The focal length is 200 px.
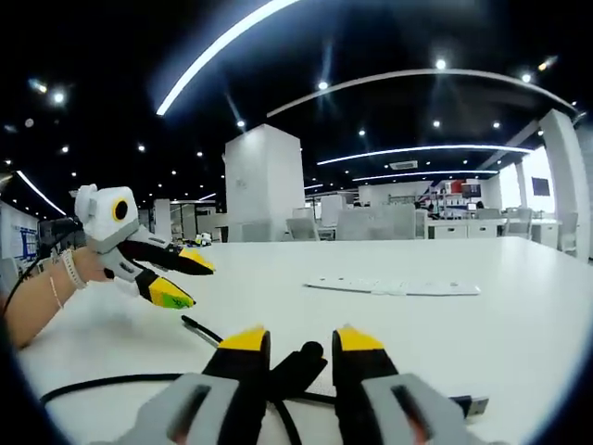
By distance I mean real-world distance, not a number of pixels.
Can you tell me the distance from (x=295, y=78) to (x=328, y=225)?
2188 millimetres

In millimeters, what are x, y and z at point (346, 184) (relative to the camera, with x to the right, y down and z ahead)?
(1328, -1462, 5158)

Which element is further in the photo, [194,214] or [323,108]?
[194,214]

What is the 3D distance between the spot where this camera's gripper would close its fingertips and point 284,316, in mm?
110

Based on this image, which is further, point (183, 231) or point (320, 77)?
point (183, 231)

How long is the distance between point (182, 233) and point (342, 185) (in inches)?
197.21

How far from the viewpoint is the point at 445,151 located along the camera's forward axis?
3770 millimetres

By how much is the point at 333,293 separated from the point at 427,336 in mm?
170

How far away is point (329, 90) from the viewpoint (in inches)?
79.23

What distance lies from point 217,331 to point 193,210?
20.547 ft

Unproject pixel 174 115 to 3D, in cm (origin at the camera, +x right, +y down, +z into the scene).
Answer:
(-206.2, -201.4, 227.0)

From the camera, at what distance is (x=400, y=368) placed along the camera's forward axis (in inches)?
4.22

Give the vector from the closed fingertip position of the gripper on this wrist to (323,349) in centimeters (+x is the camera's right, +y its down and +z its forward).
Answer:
(1.0, 4.3, 2.2)

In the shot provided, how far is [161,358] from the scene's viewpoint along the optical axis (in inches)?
4.84

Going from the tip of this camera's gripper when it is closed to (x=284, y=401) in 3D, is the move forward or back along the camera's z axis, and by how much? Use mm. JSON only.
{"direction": "back", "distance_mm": 35}

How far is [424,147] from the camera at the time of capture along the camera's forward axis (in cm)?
375.6

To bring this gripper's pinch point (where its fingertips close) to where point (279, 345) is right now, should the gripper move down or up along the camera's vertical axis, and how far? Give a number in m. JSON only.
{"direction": "down", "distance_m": 0.047}

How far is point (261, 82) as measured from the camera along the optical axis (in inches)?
82.39

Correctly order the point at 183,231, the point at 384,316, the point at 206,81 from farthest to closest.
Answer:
the point at 183,231
the point at 206,81
the point at 384,316

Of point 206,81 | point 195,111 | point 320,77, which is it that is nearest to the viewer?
point 206,81

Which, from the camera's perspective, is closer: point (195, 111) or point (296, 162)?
point (195, 111)

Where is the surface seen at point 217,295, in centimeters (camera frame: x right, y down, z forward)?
(-14.3, 10.2, 31.0)

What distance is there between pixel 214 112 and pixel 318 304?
348.9cm

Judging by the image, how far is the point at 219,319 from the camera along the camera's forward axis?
8.61 inches

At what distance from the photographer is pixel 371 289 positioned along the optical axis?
0.280 metres

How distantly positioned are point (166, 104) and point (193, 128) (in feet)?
4.592

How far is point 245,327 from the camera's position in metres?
0.200
